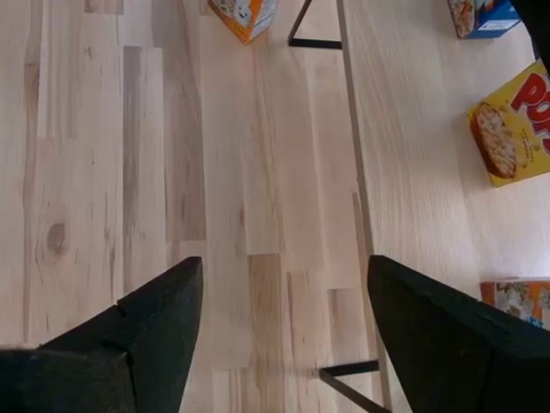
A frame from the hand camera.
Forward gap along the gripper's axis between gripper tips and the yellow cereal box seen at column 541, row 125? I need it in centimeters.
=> About 16.3 cm, forward only.
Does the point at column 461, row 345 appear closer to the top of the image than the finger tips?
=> No.
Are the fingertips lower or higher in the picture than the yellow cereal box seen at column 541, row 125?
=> In the picture, the fingertips appear lower than the yellow cereal box seen at column 541, row 125.
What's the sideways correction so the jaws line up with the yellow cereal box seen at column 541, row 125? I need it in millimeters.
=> 188 mm right or so.
